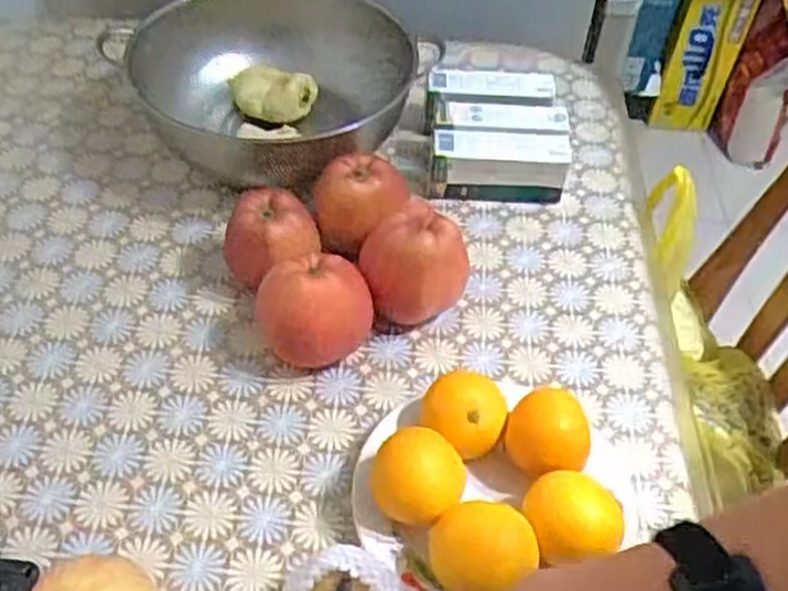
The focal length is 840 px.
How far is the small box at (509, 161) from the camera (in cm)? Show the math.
Opposite edges: (429, 161), (569, 168)
Actual size: about 13.6 cm
Apparent size = sqrt((569 - 429)^2 + (168 - 161)^2) = 140 px
Depth = focal length * actual size / apparent size = 840 * 13.6 / 140 = 81.6 cm
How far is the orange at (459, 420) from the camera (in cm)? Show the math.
Opposite edges: (433, 382), (500, 439)
Actual size: about 6.6 cm
Apparent size = sqrt((500 - 433)^2 + (439 - 382)^2) = 88 px
Depth = focal length * actual size / apparent size = 840 * 6.6 / 88 = 63.0 cm
